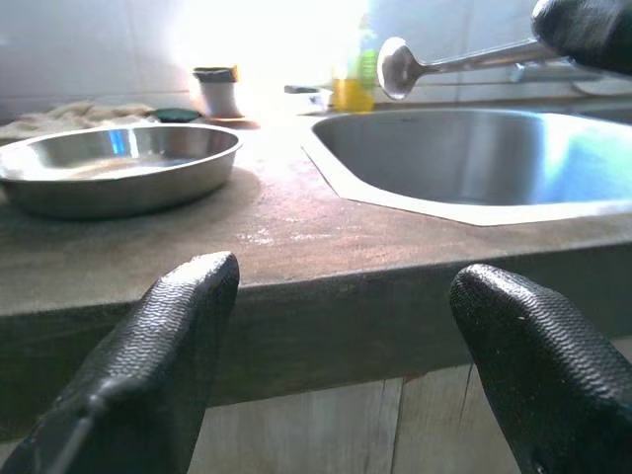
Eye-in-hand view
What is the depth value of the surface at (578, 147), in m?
0.608
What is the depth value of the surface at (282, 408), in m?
0.256
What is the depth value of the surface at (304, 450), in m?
0.279
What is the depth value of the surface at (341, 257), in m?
0.215
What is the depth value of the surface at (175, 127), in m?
0.380
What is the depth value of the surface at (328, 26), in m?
0.665
